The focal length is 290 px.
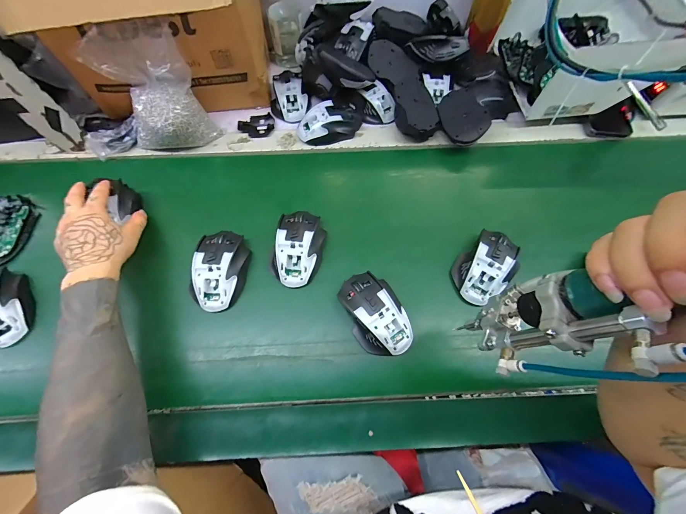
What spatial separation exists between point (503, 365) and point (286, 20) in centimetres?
68.2

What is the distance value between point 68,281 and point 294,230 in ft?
0.87

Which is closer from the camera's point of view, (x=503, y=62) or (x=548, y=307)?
(x=548, y=307)

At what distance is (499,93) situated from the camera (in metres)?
0.53

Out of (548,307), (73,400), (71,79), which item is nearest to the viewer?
(548,307)

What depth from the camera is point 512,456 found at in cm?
44.8

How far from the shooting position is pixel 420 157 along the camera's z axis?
0.60 m

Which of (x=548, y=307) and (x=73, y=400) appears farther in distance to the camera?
(x=73, y=400)

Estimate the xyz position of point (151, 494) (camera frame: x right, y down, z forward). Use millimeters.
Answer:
(-155, 192, 236)

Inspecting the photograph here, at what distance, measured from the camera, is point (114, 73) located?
1.406 ft

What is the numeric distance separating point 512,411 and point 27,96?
781 millimetres

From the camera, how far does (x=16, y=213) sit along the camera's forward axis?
456mm

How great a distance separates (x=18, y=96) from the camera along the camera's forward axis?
41.4 centimetres

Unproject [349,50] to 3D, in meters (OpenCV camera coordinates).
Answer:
(0.012, -0.377, 0.532)

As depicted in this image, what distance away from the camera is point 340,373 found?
38.7 centimetres

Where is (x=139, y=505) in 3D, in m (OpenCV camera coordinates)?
(-0.151, 0.185, 0.217)

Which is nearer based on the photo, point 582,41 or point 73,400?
point 73,400

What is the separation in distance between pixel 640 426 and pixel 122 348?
507 mm

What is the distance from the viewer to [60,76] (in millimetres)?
469

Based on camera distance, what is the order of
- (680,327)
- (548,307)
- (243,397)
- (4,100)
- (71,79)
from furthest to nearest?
(71,79) > (4,100) > (243,397) > (548,307) > (680,327)

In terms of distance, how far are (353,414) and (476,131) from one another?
46.2 centimetres

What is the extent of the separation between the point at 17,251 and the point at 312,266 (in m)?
0.44

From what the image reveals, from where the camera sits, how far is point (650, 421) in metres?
0.24
